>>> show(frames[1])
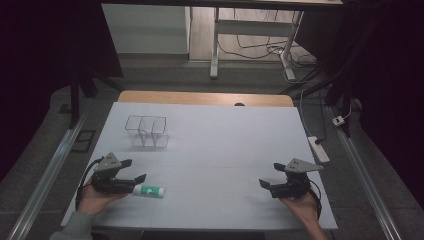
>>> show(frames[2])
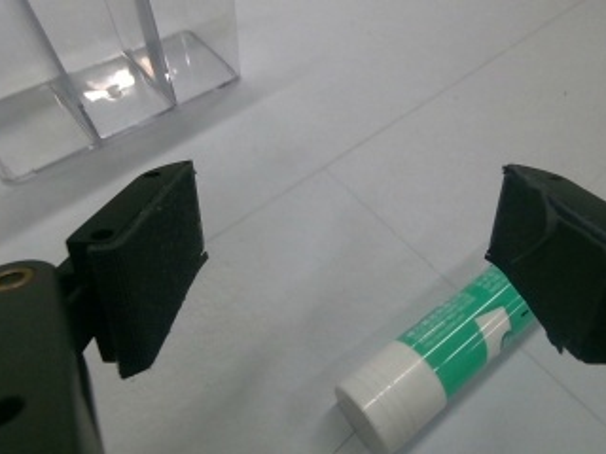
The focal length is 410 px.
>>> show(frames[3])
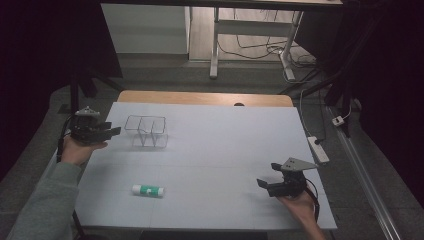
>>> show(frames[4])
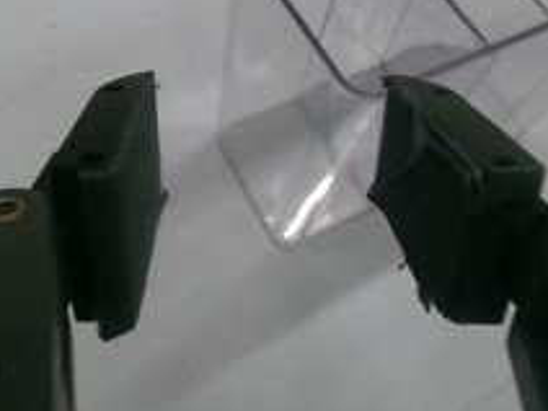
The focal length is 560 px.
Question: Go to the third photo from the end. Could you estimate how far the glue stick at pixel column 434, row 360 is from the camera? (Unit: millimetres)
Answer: 128

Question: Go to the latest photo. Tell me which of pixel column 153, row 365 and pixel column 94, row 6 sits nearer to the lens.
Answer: pixel column 153, row 365

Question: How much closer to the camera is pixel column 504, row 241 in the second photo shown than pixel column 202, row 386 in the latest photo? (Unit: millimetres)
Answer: 84

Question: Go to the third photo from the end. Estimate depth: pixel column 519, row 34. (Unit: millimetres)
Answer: 266

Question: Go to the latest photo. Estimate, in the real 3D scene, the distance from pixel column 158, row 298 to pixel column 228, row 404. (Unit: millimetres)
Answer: 42

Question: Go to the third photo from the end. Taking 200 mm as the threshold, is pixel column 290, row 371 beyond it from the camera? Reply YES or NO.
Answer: NO.

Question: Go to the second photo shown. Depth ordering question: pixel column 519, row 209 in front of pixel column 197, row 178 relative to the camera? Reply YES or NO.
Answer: YES.

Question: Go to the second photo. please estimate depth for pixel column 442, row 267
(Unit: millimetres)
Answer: 172

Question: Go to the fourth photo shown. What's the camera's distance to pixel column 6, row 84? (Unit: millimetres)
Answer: 218

